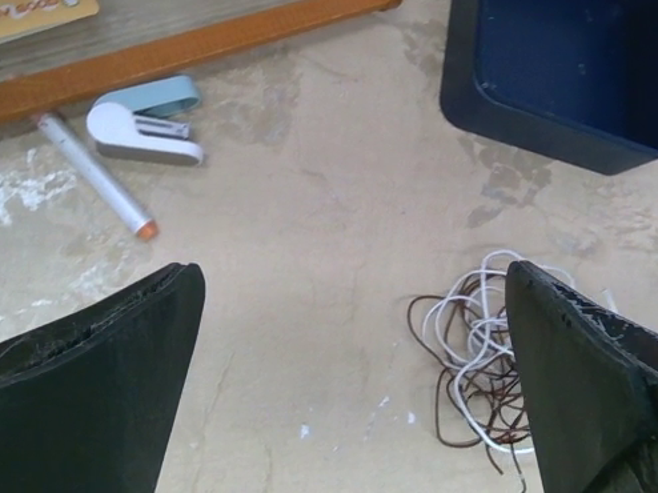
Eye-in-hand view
Q: For someone standing behind the camera and looking the same way, is the pen @ (139,220) to their left or right?
A. left
B. right
A: A.
Q: To centre the pen @ (139,220) in view, should the wrist camera pan right or left?
A. left
B. right
A: A.
